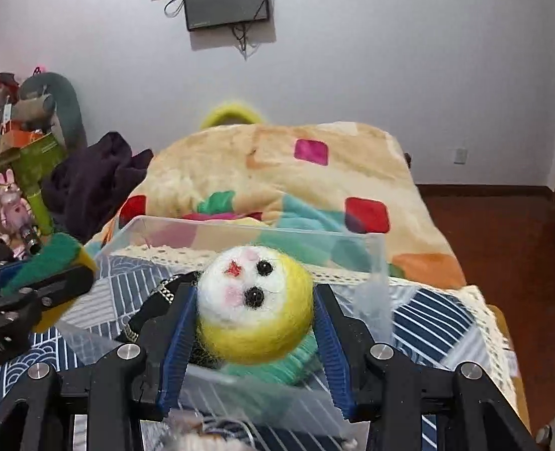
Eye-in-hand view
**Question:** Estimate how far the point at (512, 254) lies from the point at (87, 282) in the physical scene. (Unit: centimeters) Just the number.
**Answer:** 164.9

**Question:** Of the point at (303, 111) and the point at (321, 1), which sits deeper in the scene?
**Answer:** point at (303, 111)

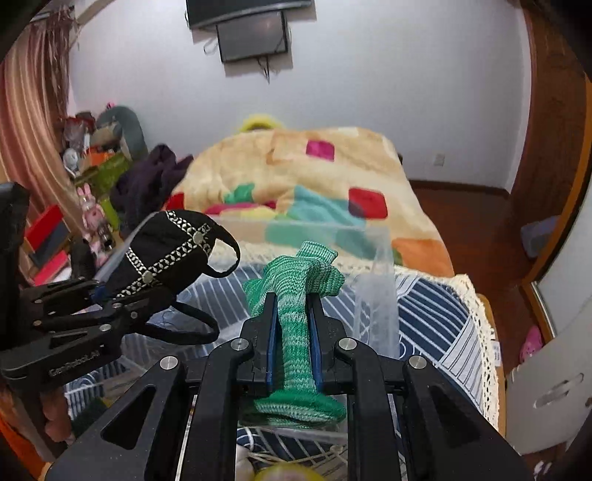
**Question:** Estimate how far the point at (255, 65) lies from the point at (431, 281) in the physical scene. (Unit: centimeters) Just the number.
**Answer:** 141.6

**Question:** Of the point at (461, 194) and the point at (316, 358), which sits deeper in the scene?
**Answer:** point at (461, 194)

